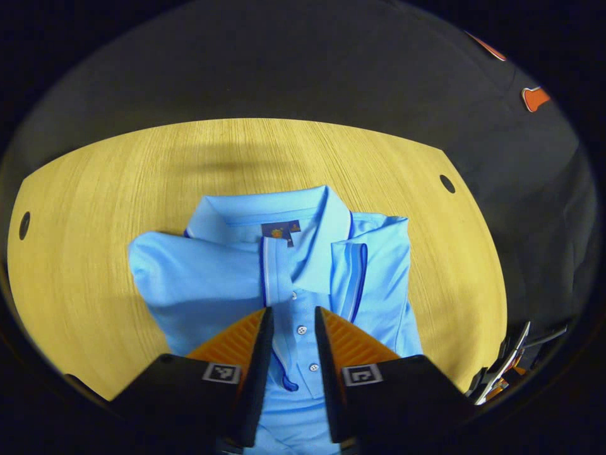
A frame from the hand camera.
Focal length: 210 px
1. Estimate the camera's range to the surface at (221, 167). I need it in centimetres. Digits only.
22.0
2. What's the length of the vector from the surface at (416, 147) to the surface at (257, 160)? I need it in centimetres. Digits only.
38.9
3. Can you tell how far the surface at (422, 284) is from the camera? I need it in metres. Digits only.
0.227
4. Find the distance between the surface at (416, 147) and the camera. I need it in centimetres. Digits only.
39.7
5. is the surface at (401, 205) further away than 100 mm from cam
yes
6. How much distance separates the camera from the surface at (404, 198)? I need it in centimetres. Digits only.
29.0
